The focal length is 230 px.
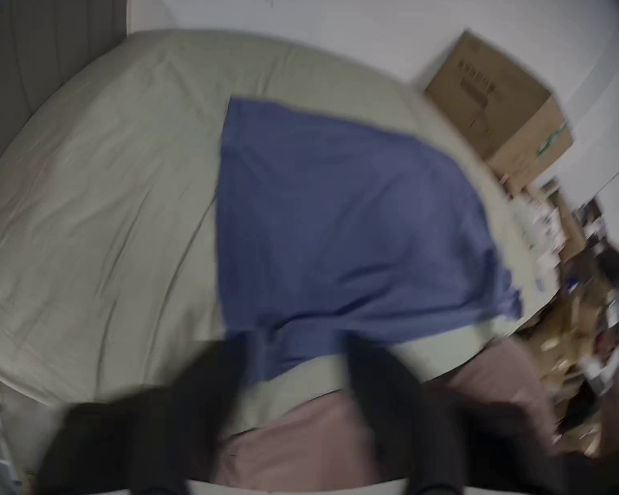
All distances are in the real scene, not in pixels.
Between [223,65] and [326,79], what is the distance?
264mm

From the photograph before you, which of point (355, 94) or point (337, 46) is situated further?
point (337, 46)

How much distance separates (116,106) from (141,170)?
0.578 feet

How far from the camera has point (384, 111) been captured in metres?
0.526

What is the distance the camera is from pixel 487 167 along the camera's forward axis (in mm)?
773

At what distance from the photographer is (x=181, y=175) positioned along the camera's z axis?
9.42 inches

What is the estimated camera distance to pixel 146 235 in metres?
0.197

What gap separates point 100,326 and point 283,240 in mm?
210

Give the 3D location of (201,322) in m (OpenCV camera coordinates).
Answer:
(-0.097, 0.069, 0.188)

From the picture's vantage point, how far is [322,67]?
20.88 inches

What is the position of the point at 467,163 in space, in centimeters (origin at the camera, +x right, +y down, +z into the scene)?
(54.8, -27.8, 64.0)

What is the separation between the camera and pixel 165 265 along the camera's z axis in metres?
0.195

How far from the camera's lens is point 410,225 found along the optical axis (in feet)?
1.108

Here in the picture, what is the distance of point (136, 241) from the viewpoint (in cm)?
19.0

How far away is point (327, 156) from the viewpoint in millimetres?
340

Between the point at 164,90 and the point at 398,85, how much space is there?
85.1 centimetres

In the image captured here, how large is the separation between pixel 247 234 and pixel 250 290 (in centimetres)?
6.2

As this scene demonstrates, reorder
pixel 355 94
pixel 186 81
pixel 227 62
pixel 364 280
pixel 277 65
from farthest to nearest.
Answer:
1. pixel 355 94
2. pixel 277 65
3. pixel 227 62
4. pixel 186 81
5. pixel 364 280

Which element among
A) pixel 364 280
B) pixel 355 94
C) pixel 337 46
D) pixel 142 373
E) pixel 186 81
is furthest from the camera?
pixel 337 46

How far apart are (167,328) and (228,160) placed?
0.693 ft

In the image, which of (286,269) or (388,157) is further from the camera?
(388,157)

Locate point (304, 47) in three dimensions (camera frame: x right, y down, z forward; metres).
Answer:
(-0.006, -0.670, 0.582)

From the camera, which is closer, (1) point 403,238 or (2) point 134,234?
(2) point 134,234
